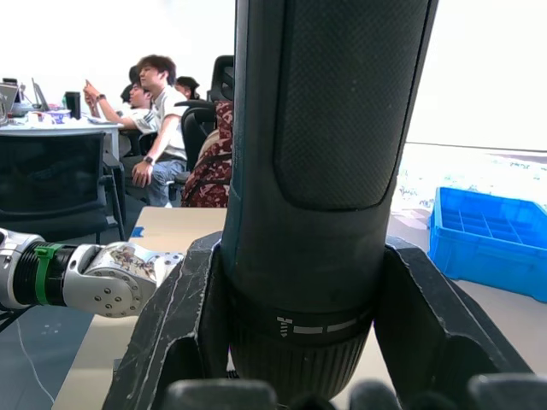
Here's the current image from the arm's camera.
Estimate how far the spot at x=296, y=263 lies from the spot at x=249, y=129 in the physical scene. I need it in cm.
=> 2.7 centimetres.
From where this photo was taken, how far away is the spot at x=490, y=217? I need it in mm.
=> 694 millimetres.
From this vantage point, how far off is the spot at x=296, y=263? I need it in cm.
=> 6.6 centimetres.
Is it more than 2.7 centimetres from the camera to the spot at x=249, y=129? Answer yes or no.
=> Yes.
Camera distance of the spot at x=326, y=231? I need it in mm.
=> 64 millimetres.
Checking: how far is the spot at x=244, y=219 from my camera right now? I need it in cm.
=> 6.7 centimetres.
